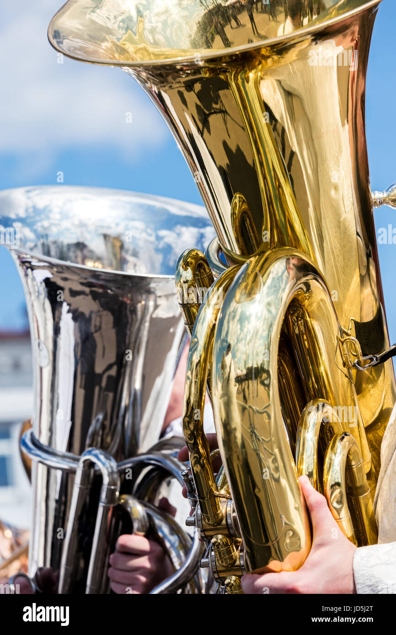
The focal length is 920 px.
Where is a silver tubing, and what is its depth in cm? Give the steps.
Location: (99, 524)
Opposite edges: (86, 592), (101, 450)
Apparent span = sqrt((101 - 86)^2 + (592 - 450)^2) = 143 px
Actual span: about 24.7 cm
Depth = focal length * actual span / apparent span = 920 * 24.7 / 143 = 158.9 cm
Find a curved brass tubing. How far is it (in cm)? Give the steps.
Location: (260, 390)
Opposite edges: (265, 568), (280, 250)
Apparent span = sqrt((280 - 265)^2 + (568 - 250)^2) = 318 px
Actual span: about 33.9 cm
Depth = focal length * actual span / apparent span = 920 * 33.9 / 318 = 98.1 cm
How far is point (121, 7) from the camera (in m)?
1.170
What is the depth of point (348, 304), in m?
1.129
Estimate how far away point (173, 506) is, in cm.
165.6
